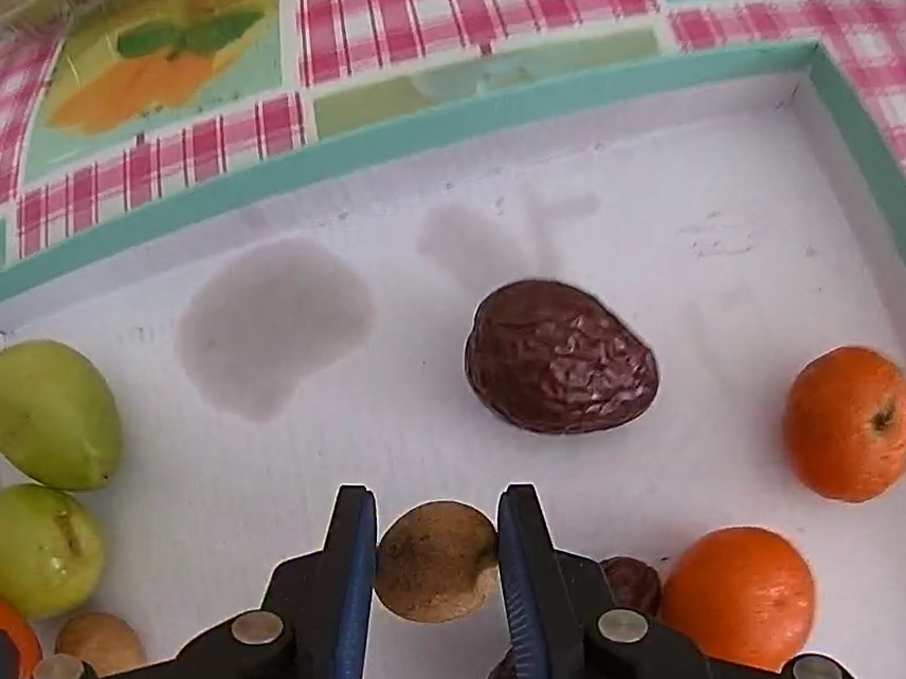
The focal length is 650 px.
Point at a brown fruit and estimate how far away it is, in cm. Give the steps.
Position in the image: (551, 363)
Edge pixels: (470, 335), (657, 388)
Apparent span = √((657 - 470)² + (388 - 335)²) = 194 px
Physical span ≈ 4.5 cm
Distance = focal length × physical span / apparent span = 650 × 4.5 / 194 = 15.1 cm
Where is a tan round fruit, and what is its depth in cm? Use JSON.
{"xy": [434, 573], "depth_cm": 11.8}
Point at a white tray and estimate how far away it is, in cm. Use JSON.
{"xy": [717, 210], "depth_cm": 17.0}
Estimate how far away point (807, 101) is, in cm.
16.4
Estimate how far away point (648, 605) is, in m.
0.128
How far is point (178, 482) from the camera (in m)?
0.174
